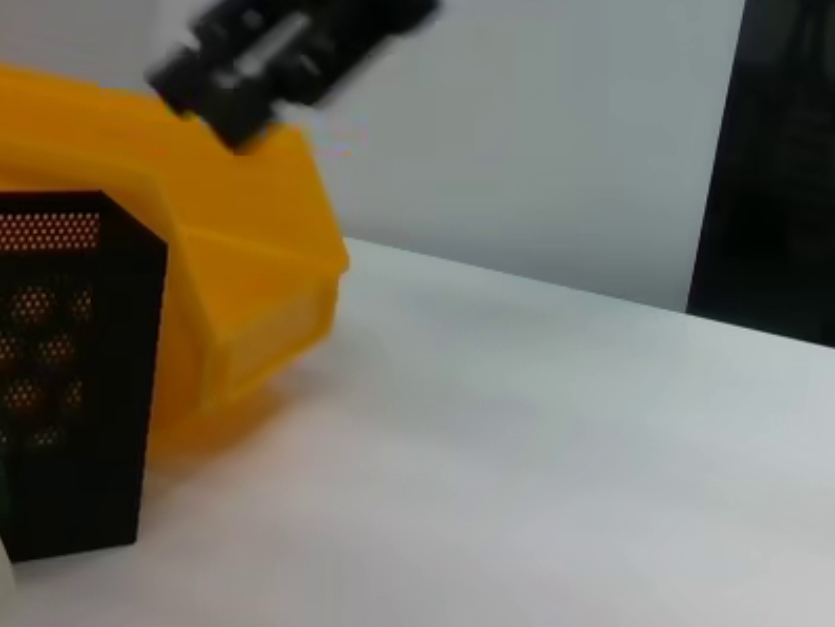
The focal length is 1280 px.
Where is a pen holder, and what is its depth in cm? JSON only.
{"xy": [59, 278], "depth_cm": 41.0}
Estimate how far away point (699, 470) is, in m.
0.582
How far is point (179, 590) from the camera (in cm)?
42.6
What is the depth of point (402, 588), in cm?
44.8
